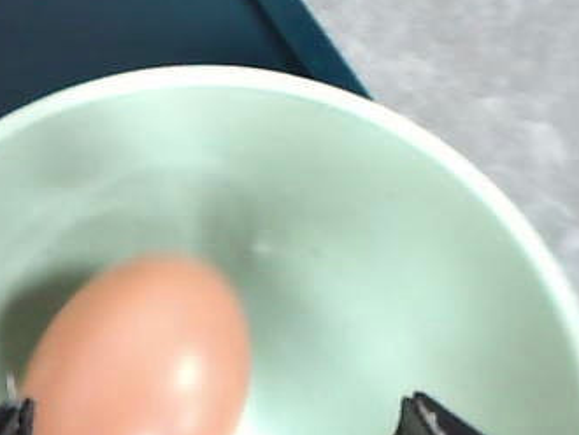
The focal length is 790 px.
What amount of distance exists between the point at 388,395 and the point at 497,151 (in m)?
0.077

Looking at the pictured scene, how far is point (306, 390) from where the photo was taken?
0.188 meters

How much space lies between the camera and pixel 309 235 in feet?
0.579

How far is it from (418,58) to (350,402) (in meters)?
0.095

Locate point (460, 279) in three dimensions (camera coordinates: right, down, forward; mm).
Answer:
(33, 12, 159)

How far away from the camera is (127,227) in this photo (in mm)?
171

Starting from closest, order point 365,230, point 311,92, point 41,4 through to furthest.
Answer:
1. point 311,92
2. point 365,230
3. point 41,4

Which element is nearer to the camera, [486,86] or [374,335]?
[374,335]

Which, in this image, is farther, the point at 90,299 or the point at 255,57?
the point at 255,57

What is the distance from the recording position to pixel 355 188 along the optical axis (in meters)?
0.161

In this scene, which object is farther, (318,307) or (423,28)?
(423,28)

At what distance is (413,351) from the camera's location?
0.581 ft

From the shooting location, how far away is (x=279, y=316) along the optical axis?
18.8 cm

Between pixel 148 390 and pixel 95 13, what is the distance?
99 millimetres

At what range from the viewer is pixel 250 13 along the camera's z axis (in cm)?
20.8

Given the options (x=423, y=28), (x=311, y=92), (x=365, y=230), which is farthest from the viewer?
(x=423, y=28)

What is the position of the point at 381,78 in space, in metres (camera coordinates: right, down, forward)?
(0.024, -0.037, 0.217)

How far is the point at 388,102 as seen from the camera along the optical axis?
21.6cm

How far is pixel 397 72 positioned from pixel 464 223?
0.078 metres

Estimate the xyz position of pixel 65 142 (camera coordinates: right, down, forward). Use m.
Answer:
(-0.041, -0.014, 0.144)

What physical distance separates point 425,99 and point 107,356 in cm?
11.4

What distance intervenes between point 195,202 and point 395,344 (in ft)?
0.179

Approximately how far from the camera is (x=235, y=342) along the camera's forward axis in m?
0.170
